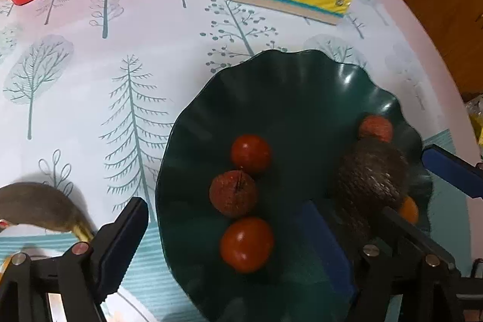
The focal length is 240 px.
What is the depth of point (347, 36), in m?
0.236
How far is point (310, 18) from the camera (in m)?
0.237
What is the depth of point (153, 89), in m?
0.189
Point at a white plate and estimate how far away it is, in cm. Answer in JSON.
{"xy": [132, 321], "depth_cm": 12.9}
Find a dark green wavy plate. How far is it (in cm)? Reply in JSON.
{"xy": [298, 94], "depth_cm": 18.8}
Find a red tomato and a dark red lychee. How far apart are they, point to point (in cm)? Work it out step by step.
Red tomato: pixel (250, 152), depth: about 15.2 cm
Dark red lychee: pixel (233, 193), depth: about 13.9 cm
Offset in the image plane: about 2.6 cm
Depth offset = 15.2 - 13.9 = 1.3 cm
Total distance = sqrt(offset in the image plane^2 + depth offset^2) = sqrt(2.6^2 + 1.3^2) = 2.9 cm
